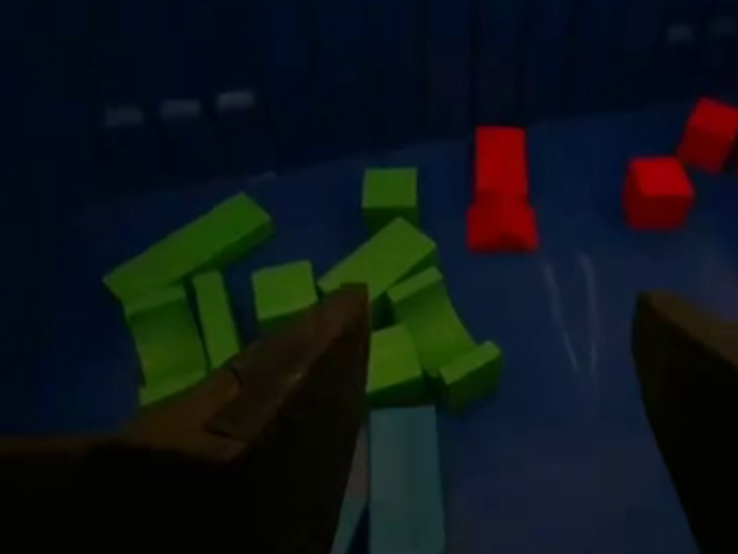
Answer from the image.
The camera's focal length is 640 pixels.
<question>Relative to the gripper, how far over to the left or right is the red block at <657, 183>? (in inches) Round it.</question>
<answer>That's 5 in right.</answer>
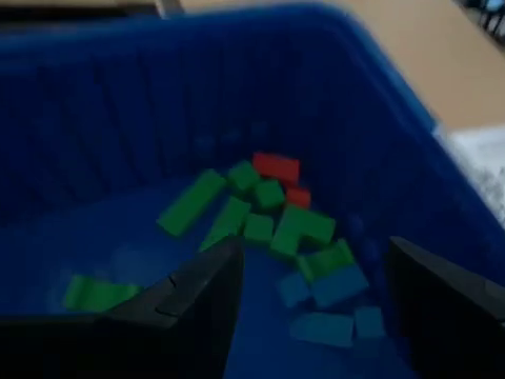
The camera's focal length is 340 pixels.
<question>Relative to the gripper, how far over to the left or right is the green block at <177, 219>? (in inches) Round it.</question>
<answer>That's 5 in left.</answer>
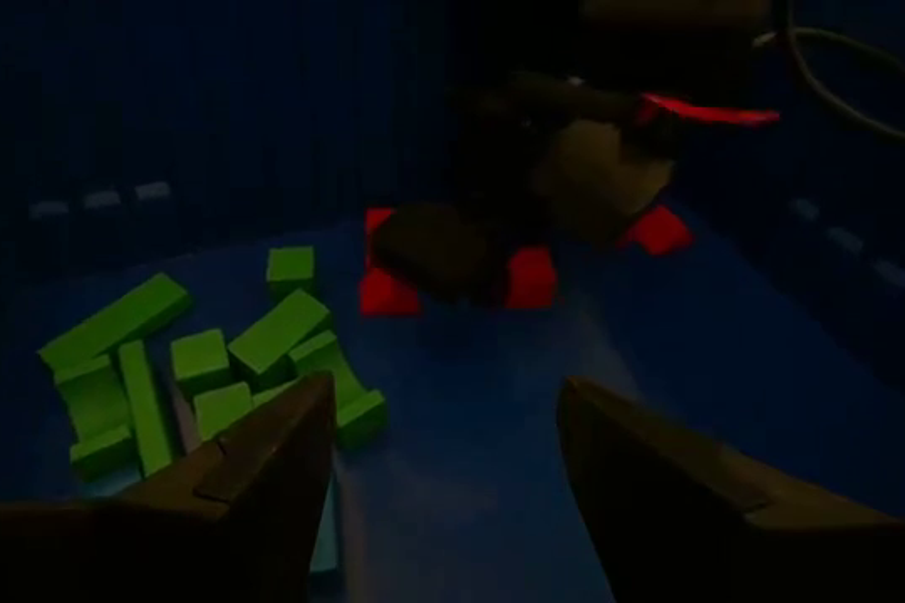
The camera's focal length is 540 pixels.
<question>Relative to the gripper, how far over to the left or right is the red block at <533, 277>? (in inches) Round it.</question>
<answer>That's 3 in right.</answer>
